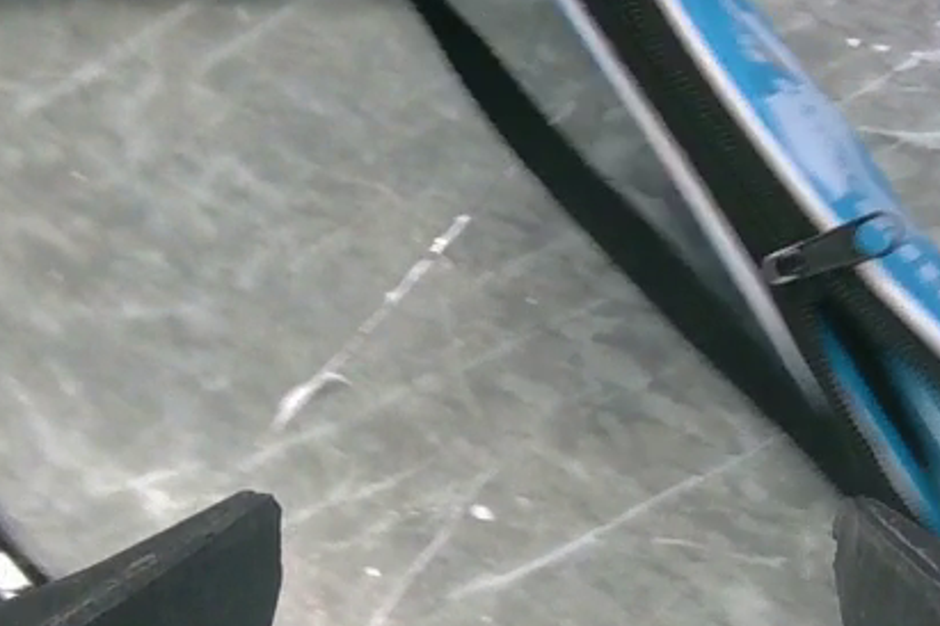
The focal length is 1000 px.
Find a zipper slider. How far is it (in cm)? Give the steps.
Location: (858, 241)
Opposite edges: (762, 277), (900, 227)
Apparent size = √((900 - 762)² + (277 - 227)²) = 147 px
Physical size ≈ 3.1 cm
Depth = focal length × physical size / apparent size = 1000 × 3.1 / 147 = 21.1 cm
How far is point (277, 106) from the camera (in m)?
0.414
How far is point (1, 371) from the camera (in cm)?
41.1
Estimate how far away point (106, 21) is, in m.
0.438
